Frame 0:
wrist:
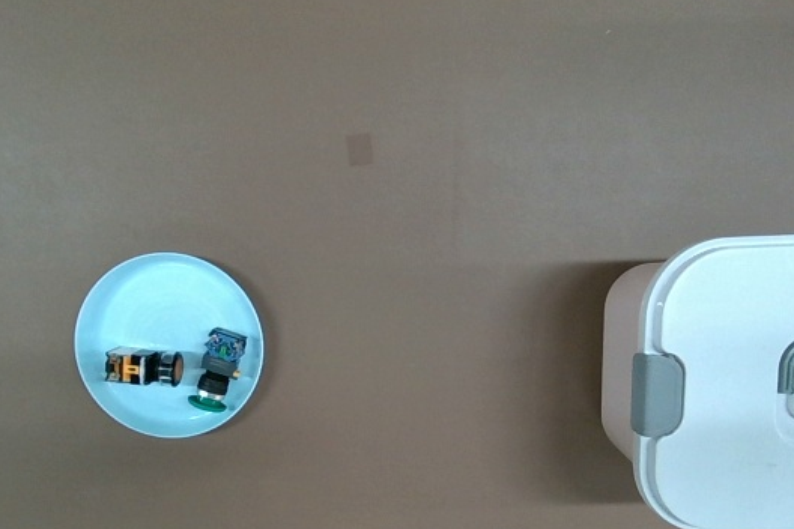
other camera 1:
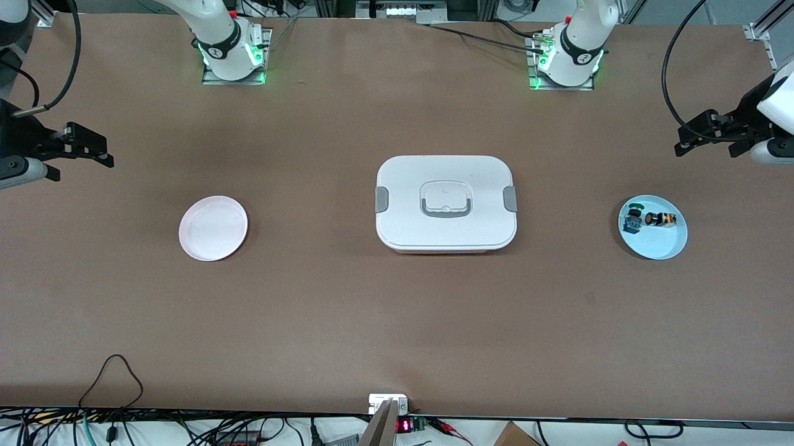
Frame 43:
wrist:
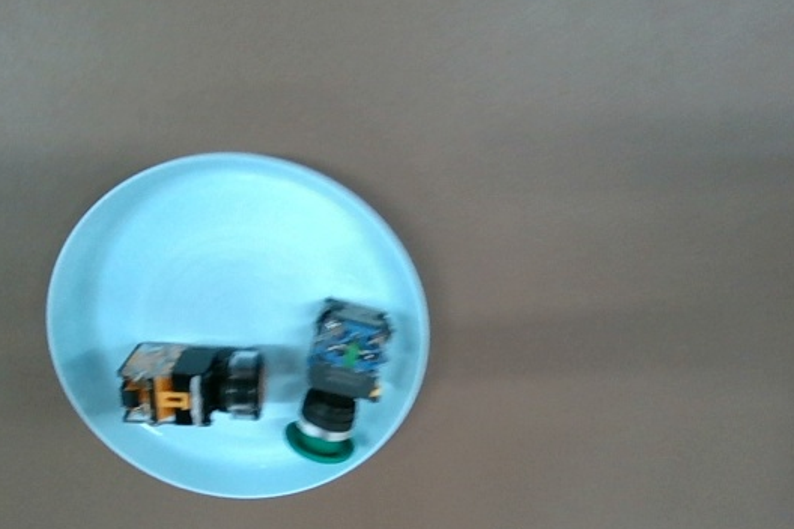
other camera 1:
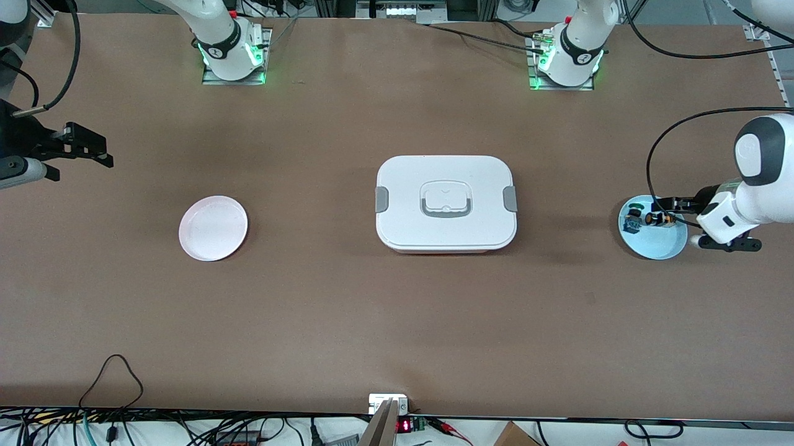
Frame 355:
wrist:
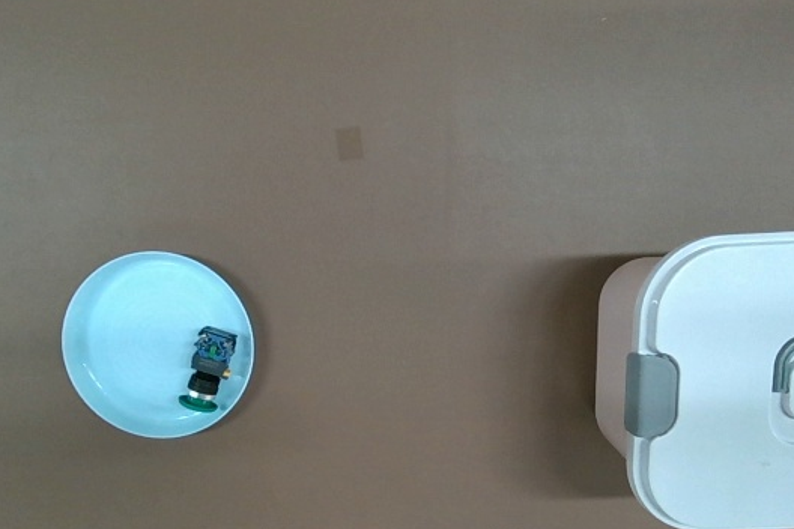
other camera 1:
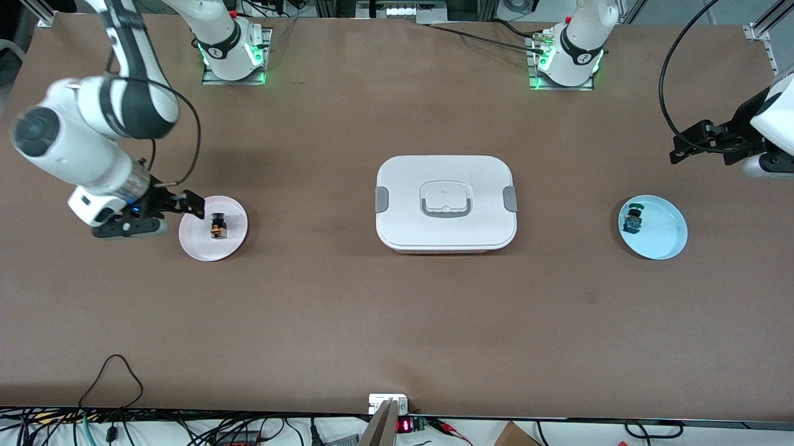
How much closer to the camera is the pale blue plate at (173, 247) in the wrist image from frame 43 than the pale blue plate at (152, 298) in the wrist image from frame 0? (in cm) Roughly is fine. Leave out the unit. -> 29
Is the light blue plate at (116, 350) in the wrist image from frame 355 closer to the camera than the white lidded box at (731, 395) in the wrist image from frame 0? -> No
